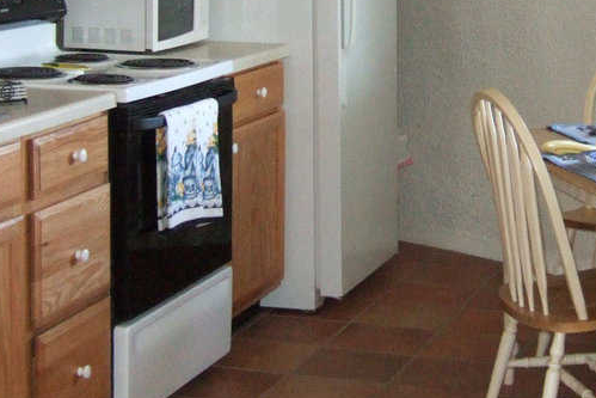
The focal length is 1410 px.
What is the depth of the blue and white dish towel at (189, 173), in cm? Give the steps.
Edge pixels: (186, 104), (192, 223)
Physical size: about 32.0 cm
Size in pixels = sqrt((192 - 186)^2 + (223 - 104)^2) = 119 px
Distance = focal length * physical size / size in pixels = 1410 * 32.0 / 119 = 379.2 cm
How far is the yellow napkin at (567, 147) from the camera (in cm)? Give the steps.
Edge pixels: (541, 146), (593, 146)
Physical size: about 13.3 cm
Size in pixels = 593 - 541 = 52 px
Distance = focal length * physical size / size in pixels = 1410 * 13.3 / 52 = 360.6 cm
